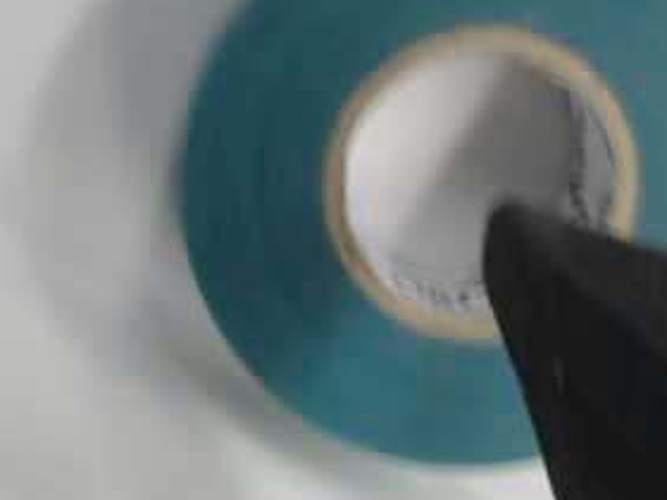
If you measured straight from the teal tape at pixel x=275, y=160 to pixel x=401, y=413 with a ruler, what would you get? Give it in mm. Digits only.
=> 35
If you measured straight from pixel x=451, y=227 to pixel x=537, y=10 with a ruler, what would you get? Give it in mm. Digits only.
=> 37
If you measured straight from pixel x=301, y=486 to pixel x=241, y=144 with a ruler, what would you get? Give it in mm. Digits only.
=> 52
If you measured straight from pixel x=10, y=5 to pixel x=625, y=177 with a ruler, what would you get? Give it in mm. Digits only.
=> 81
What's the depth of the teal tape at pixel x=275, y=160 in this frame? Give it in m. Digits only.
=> 0.184
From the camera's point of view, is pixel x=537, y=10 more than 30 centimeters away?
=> no
